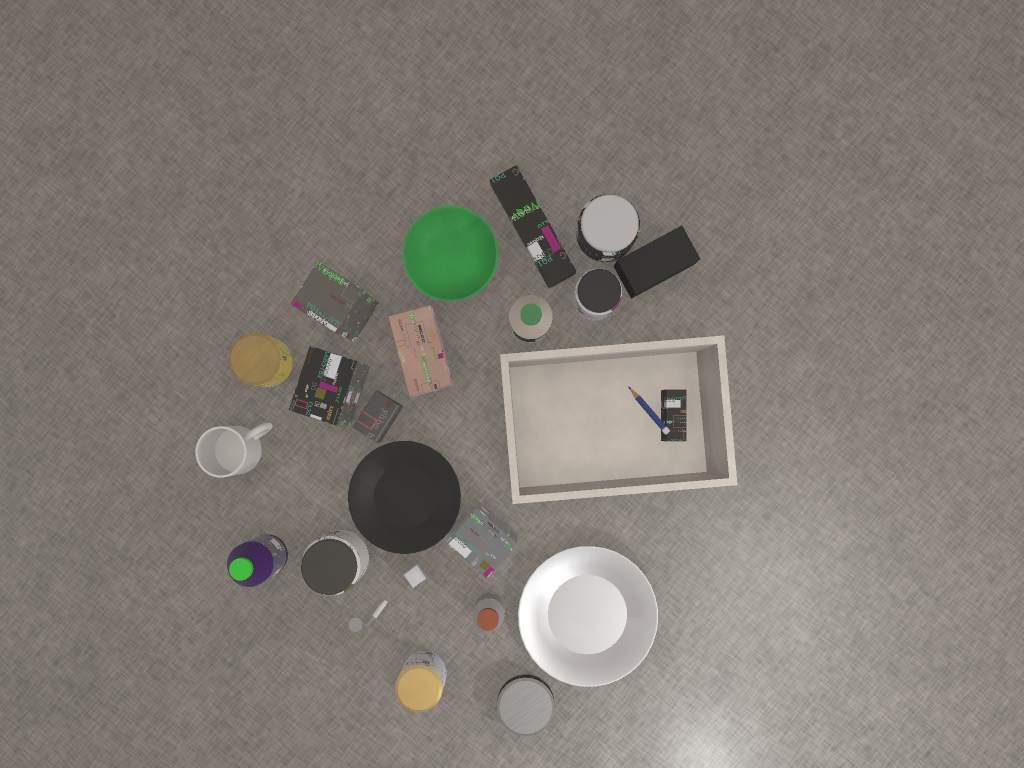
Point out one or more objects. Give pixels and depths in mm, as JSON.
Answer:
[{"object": "plate", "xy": [588, 616], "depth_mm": 2010}]

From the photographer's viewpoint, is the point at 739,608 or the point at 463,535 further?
the point at 739,608

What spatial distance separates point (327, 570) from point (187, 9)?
0.87m

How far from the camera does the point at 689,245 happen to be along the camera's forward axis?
6.391 ft

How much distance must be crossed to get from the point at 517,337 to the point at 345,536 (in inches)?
15.12

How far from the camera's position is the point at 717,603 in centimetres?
201.3

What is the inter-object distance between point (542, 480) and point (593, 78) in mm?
609

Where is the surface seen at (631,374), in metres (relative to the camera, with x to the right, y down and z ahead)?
(0.178, -0.014, 2.020)

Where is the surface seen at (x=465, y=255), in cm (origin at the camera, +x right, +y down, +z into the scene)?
(-7.0, -19.2, 202.5)

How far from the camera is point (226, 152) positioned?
6.677 ft

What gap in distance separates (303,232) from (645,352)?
550 mm

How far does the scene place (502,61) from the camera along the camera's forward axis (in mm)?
2036

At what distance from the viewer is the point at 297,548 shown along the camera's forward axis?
2019 millimetres

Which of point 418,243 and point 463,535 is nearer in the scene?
point 463,535

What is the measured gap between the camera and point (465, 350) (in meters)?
2.02

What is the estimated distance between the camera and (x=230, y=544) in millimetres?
2020

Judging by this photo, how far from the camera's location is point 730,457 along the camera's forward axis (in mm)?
1799
